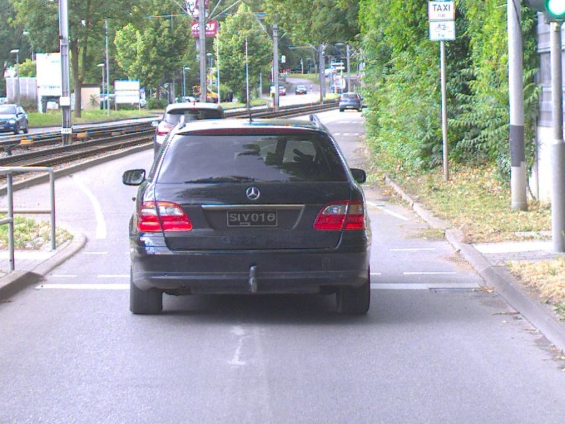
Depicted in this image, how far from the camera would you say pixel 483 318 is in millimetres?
16644

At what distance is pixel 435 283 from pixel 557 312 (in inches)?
159

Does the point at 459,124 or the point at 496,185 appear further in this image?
the point at 459,124

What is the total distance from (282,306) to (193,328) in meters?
1.07

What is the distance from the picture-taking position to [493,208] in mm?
29611

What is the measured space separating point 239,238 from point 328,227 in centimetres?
61

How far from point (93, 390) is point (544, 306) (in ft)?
16.7

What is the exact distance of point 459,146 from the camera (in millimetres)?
38362

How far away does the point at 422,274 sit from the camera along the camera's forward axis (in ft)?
67.9

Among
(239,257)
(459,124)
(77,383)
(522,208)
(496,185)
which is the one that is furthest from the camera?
(459,124)

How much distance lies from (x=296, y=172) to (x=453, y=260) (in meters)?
7.10

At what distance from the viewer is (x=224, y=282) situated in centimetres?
1483

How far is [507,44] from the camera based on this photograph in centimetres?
3056

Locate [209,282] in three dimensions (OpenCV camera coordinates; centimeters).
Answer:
(-50, 48, 1484)

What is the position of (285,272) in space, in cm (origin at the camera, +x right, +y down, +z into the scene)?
(2, 41, 1484)

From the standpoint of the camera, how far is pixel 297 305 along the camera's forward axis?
15.0m

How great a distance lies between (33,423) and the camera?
10.9 meters

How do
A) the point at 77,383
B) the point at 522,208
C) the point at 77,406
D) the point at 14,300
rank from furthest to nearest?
the point at 522,208 > the point at 14,300 > the point at 77,383 > the point at 77,406

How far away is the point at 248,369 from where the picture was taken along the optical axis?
44.0 feet

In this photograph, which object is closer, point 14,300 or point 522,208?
point 14,300

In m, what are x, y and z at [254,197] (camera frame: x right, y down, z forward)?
(-0.19, -0.10, 14.87)

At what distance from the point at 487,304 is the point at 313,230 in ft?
12.2

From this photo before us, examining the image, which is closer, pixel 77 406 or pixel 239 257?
pixel 77 406
